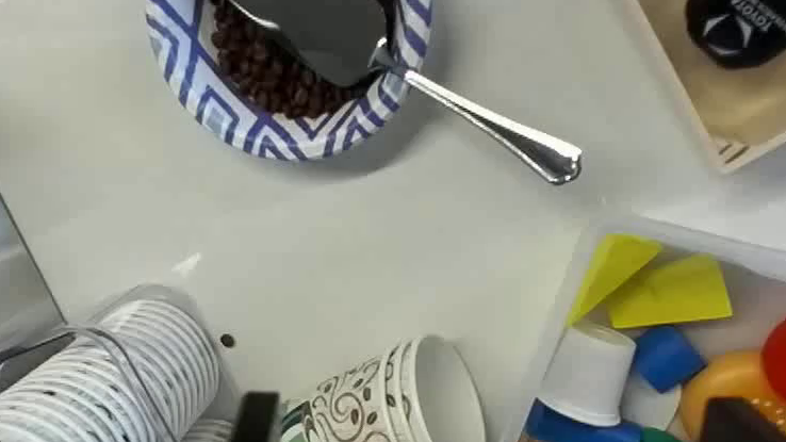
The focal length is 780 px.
Give me the range from the camera to the metal server at (303, 15).
40.6 centimeters
Determine whether the coffee pod at (590, 375) is narrower than 2 centimeters. Answer yes or no.
No
Could you tell me how far apart the coffee pod at (590, 375) and the black ball at (754, 0) really are?
19.4 centimeters
closer one? the black ball at (754, 0) / the coffee pod at (590, 375)
The black ball
